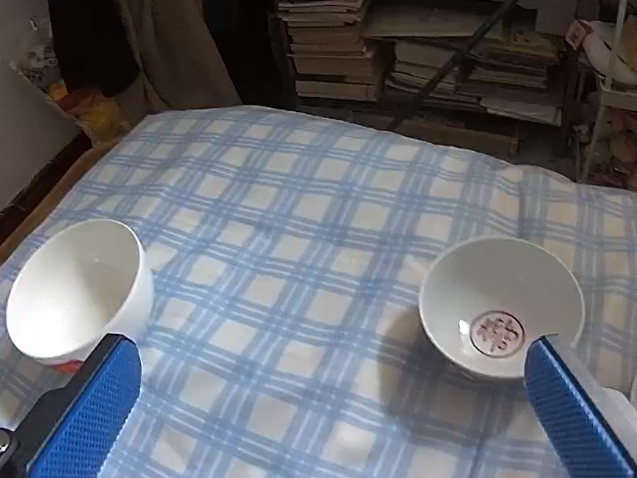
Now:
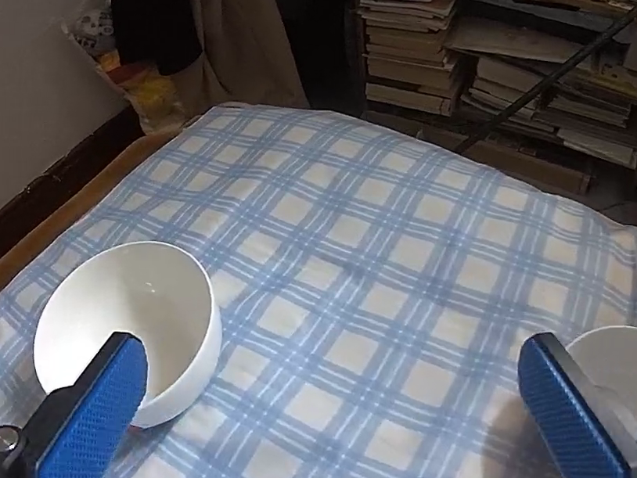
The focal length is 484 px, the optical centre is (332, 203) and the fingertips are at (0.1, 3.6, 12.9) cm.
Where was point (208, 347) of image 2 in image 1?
[139, 295]
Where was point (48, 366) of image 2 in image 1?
[20, 335]
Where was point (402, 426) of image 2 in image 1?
[307, 344]
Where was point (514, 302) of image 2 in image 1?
[402, 234]
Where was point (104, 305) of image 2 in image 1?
[63, 279]
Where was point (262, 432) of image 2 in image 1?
[192, 361]
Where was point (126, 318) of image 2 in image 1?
[82, 288]
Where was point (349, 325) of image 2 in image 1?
[261, 270]
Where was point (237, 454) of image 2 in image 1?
[173, 382]
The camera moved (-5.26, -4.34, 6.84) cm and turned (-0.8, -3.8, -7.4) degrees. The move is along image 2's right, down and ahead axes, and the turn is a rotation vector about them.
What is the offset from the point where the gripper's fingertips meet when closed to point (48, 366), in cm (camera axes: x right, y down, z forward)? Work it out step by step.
Match in image 1: (20, 335)
Lens distortion: too large to triangulate
Estimated depth ≈ 26.9 cm
Right of the camera ≈ -19.0 cm
Down from the camera ≈ 10.9 cm
Offset = (right, down, depth) − fingertips = (-19.0, 10.9, 26.9) − (0.1, 3.6, 12.9) = (-19.1, 7.3, 14.0) cm
If I closed now, would that point be between the fingertips? no
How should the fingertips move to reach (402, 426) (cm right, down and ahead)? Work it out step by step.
Match in image 1: (307, 344)
Lens distortion: too large to triangulate
Estimated depth ≈ 27.9 cm
Right of the camera ≈ 4.4 cm
Down from the camera ≈ 14.1 cm
Offset = (right, down, depth) − fingertips = (4.4, 14.1, 27.9) − (0.1, 3.6, 12.9) = (4.3, 10.5, 15.0) cm
If I closed now, would that point be between the fingertips? no
